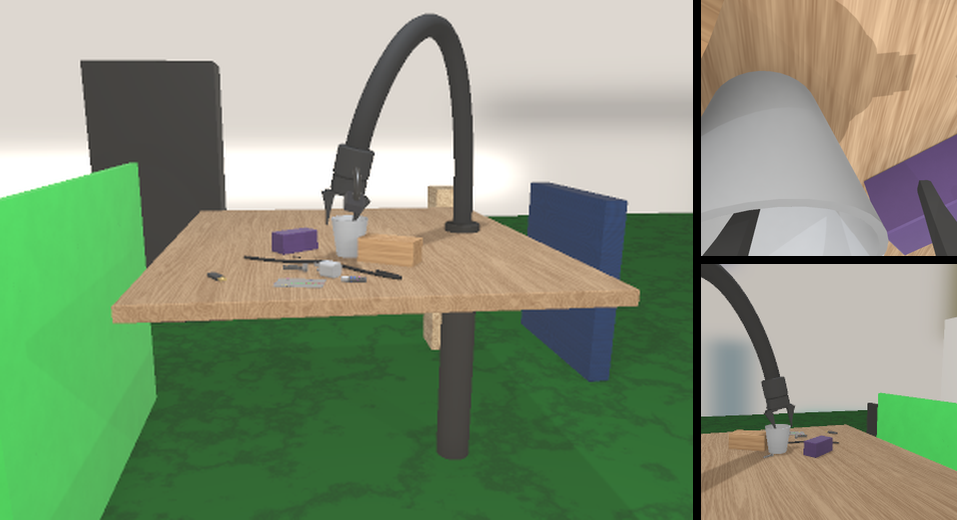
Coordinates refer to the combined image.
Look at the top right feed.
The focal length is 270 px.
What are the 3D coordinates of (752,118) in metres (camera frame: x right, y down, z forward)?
(-0.024, -0.003, 0.087)

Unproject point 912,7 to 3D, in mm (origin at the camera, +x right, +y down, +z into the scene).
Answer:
(37, -54, 116)

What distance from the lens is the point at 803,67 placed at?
0.414 ft

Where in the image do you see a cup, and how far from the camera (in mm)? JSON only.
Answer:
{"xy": [761, 167], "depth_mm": 67}

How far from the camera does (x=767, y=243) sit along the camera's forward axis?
4.80 inches

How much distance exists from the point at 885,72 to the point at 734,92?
0.074 m

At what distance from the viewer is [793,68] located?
0.412 feet

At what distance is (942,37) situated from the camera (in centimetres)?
12.9

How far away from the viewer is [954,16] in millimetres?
123

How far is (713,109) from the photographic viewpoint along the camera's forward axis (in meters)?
0.103

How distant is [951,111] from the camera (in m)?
0.164

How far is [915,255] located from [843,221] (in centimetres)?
25.0

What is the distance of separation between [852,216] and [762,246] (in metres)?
0.045

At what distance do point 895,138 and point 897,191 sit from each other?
3.5 cm

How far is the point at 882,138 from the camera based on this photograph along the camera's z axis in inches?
6.62
